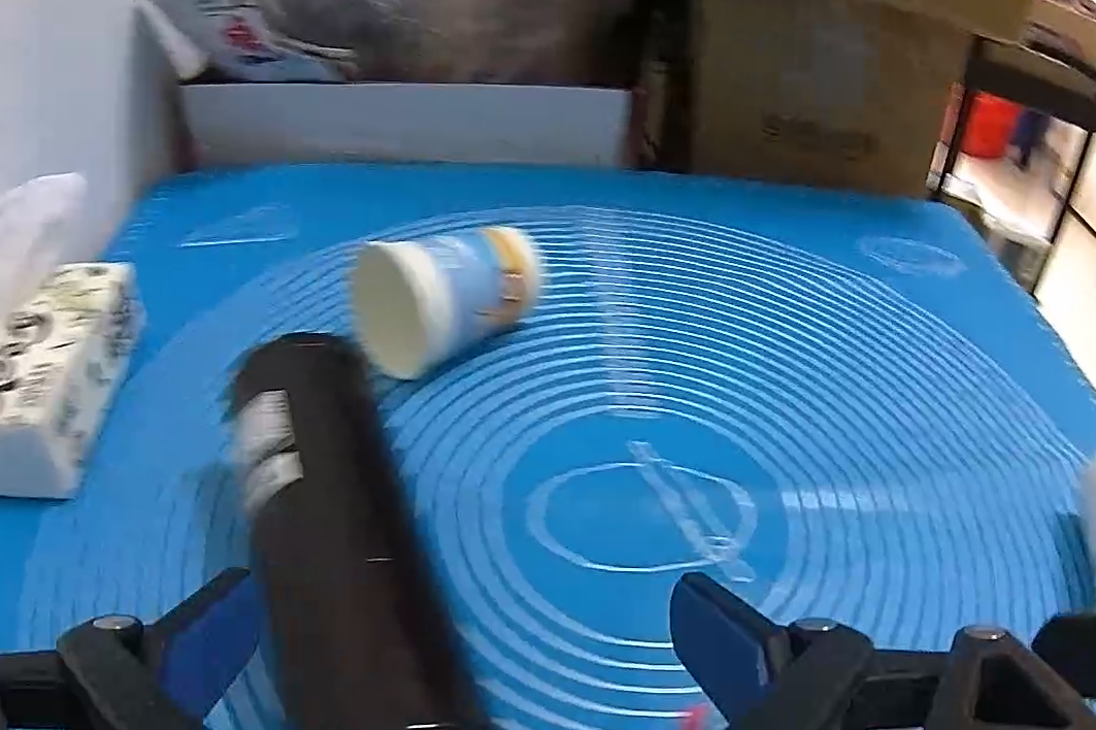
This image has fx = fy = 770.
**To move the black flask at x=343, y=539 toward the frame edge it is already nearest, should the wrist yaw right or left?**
Right

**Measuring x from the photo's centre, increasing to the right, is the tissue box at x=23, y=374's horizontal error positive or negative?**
Negative

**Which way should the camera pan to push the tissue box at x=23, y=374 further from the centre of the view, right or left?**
Right

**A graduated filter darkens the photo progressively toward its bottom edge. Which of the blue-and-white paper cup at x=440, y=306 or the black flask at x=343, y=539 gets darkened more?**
The black flask

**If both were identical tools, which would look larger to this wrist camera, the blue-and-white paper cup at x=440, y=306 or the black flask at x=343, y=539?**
The black flask

